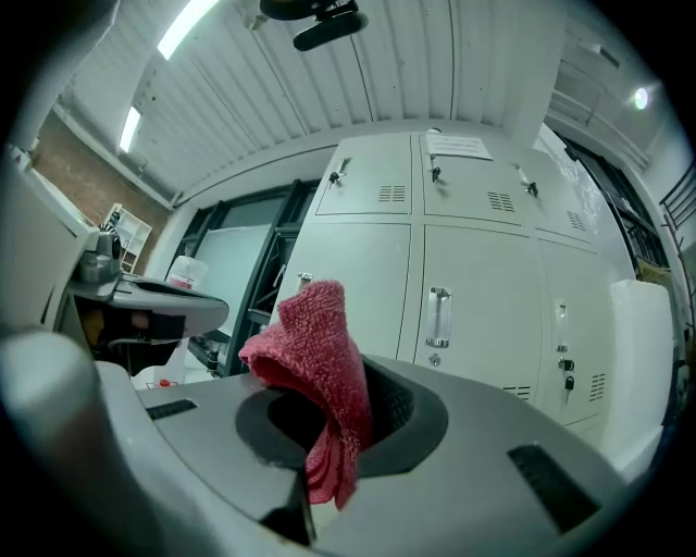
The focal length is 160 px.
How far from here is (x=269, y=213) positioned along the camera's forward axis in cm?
189.1

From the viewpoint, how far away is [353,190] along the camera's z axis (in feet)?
1.442

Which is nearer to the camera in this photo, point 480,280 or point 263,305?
point 480,280

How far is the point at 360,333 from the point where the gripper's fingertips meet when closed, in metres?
0.200

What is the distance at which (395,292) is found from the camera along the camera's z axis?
30.7 centimetres

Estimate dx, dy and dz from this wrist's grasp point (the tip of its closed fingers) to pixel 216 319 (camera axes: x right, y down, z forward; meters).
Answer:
(-0.123, -0.010, 0.028)

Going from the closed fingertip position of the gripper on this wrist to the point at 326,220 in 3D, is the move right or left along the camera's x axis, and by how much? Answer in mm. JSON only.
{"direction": "left", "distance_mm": 51}

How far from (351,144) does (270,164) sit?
1.590 meters

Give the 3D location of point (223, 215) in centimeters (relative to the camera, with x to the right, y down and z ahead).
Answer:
(-214.2, -102.1, 232.7)

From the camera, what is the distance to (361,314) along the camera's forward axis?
30.9 cm

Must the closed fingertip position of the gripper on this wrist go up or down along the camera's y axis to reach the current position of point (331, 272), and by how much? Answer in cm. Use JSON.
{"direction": "up", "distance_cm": 6.0}

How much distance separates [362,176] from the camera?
45.4cm

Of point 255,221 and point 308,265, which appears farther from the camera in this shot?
point 255,221

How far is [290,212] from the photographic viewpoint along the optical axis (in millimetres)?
1661

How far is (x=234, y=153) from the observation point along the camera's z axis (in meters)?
1.687

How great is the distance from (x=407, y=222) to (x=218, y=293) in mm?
2080

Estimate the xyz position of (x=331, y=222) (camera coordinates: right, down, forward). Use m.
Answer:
(-0.046, -0.139, 0.417)

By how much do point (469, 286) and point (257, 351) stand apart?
337mm

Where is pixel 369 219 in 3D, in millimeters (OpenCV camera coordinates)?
(50, -137, 387)

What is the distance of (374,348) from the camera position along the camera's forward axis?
0.915 ft

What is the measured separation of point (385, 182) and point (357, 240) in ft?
0.679

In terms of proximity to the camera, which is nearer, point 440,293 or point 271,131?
point 440,293

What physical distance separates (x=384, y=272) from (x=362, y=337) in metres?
0.135

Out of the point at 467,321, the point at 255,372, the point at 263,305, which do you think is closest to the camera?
the point at 255,372

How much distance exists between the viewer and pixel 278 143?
1.541 meters

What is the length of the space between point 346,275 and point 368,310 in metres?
0.088

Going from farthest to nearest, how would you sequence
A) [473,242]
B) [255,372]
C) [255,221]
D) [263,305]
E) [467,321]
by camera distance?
[255,221] > [263,305] > [473,242] > [467,321] > [255,372]
